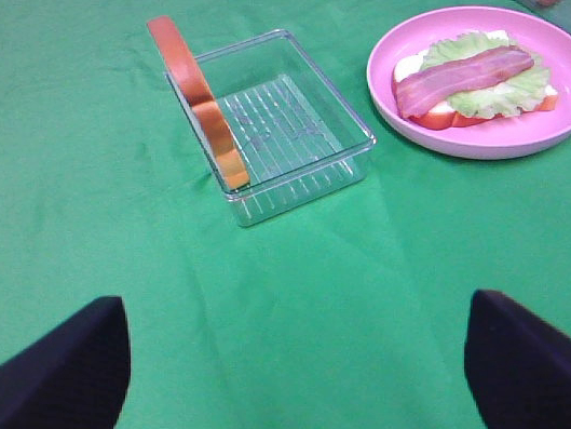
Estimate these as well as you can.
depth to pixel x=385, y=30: 60.2 cm
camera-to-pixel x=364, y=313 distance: 38.9 cm
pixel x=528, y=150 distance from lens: 44.5 cm
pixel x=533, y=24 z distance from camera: 53.7 cm
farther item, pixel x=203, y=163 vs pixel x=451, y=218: pixel x=203, y=163
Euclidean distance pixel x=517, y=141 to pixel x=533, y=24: 15.1 cm
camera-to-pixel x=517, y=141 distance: 47.3 cm
